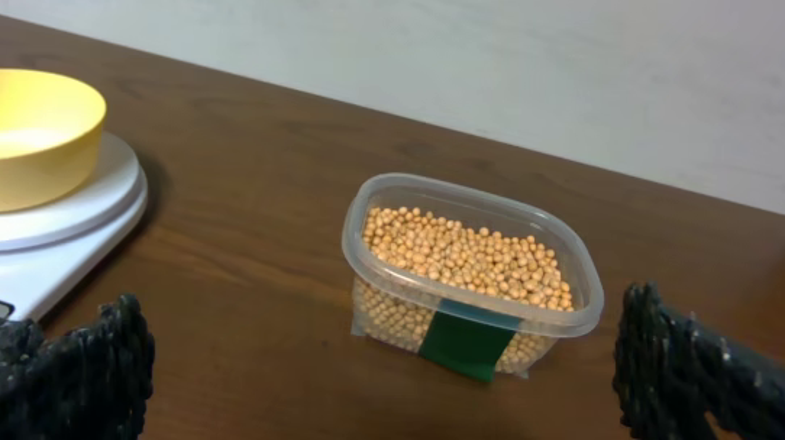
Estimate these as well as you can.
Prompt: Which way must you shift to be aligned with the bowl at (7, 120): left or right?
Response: That's left.

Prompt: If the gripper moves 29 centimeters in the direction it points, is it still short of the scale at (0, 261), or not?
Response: No.

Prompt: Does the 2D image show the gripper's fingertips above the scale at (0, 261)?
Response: No.

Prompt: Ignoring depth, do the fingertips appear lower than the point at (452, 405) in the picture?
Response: No.

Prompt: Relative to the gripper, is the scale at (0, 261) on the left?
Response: Yes.

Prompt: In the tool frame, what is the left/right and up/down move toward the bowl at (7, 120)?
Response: The in-plane displacement from the gripper axis to the bowl at (7, 120) amounts to 25.9 centimeters to the left and 2.8 centimeters down.

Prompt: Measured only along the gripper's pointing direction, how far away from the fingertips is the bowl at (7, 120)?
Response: Close to 23.9 centimeters.

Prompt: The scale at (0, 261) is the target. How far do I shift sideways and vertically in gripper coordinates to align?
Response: The gripper should go 21.8 centimeters to the left and 8.5 centimeters down.

